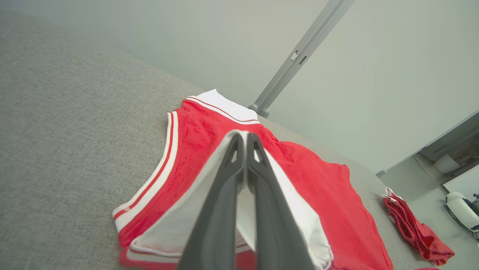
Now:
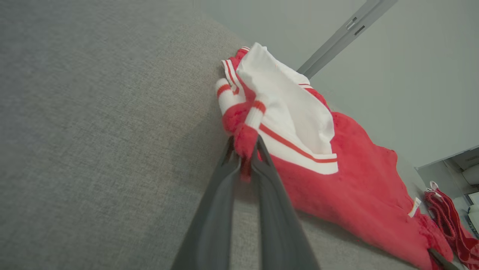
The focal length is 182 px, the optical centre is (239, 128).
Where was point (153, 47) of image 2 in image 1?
[92, 117]
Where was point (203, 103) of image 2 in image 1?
[140, 163]
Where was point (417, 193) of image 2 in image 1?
[375, 201]
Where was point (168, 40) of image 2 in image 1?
[108, 107]
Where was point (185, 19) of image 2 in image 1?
[129, 81]
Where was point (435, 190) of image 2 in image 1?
[390, 196]
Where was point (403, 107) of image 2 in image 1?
[358, 119]
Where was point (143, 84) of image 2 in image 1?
[79, 157]
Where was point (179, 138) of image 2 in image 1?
[113, 203]
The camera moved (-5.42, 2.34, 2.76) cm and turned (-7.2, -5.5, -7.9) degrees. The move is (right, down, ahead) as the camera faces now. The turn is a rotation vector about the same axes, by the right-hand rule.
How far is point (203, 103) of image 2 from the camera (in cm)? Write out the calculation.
In image 1: (140, 163)
Lens distortion: small
Corrected for the turn = (140, 163) rotated by (7.2, 5.5, 7.9) degrees = (160, 127)
Parallax in x = 160 - 203 = -43 px
Pixels from centre = 160 - 239 = -79 px
Depth = (focal length × move right - pixels from centre × move ahead) / parallax = (182 × (-5.42) - (-79) × 2.76) / (-43) = (-986.44 - (-218.04)) / (-43) = -768.4 / (-43) = 17.9 cm
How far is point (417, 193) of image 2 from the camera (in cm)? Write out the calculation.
In image 1: (375, 201)
Lens distortion: too large to triangulate
Depth ≈ 38.9 cm
